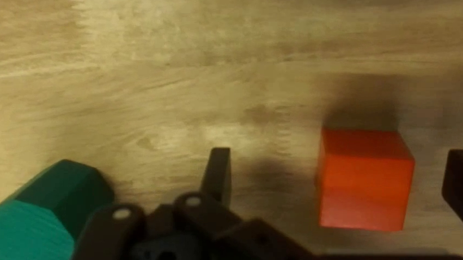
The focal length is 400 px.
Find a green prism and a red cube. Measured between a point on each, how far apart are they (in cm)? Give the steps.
Green prism: at (31, 238), depth ≈ 16.0 cm
Red cube: at (364, 190), depth ≈ 14.7 cm
Offset across the image ≈ 13.1 cm
Depth offset = 16.0 - 14.7 = 1.3 cm
Straight-line distance = sqrt(offset across the image^2 + depth offset^2) = sqrt(13.1^2 + 1.3^2) = 13.2 cm
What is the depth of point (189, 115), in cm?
17.7
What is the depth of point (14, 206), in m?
0.156
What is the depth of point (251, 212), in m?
0.191
